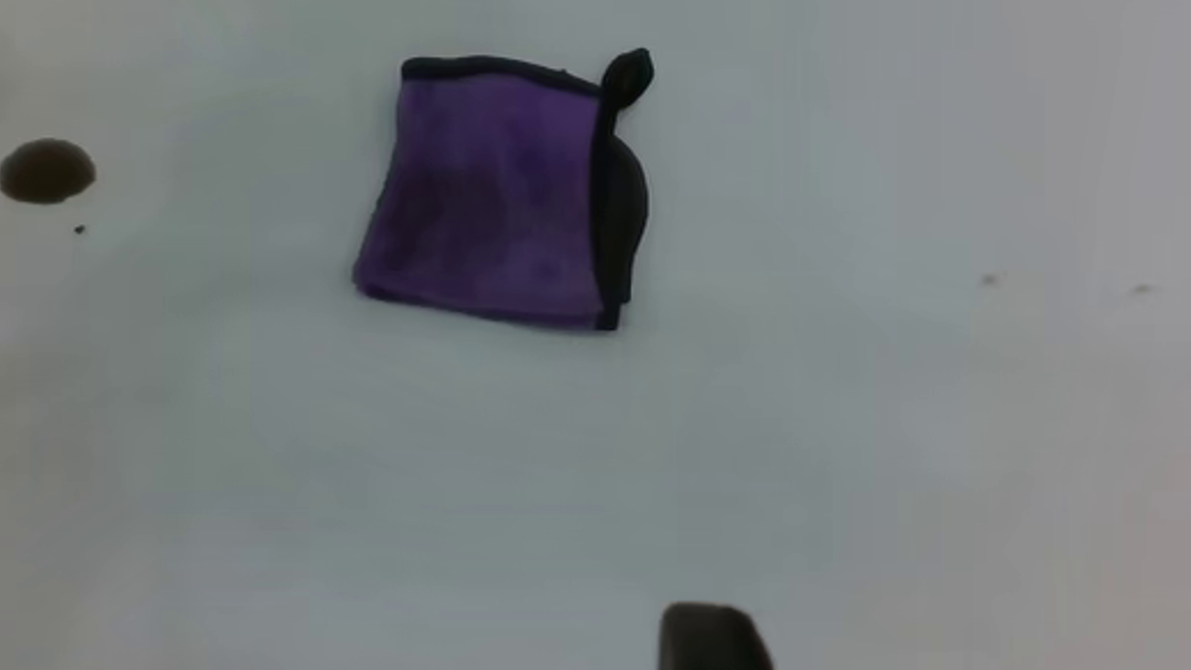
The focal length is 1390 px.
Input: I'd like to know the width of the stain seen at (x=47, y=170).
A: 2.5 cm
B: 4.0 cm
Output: B
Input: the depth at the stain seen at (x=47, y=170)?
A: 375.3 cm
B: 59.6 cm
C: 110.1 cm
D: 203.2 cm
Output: B
